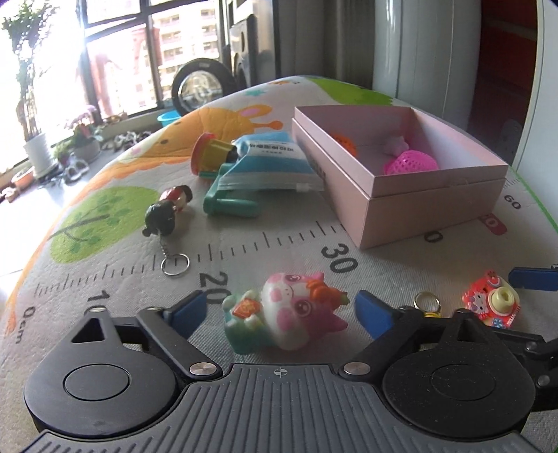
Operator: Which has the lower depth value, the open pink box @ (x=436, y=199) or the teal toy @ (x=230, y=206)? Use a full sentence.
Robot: Out of the open pink box @ (x=436, y=199) and the teal toy @ (x=230, y=206), closest to the camera is the open pink box.
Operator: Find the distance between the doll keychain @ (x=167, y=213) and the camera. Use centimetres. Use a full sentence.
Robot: The distance from the camera to the doll keychain @ (x=167, y=213) is 21.7 centimetres.
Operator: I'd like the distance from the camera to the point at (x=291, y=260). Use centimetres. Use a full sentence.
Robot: The z-distance from the camera to the point at (x=291, y=260) is 20.5 centimetres.
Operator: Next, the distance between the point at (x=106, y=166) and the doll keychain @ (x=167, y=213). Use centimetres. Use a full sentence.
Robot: The real-world distance between the point at (x=106, y=166) and the doll keychain @ (x=167, y=213) is approximately 26.6 centimetres.
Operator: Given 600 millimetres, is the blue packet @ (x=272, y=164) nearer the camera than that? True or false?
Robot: true
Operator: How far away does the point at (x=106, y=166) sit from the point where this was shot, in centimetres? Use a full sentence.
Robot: The depth of the point at (x=106, y=166) is 36.7 centimetres.
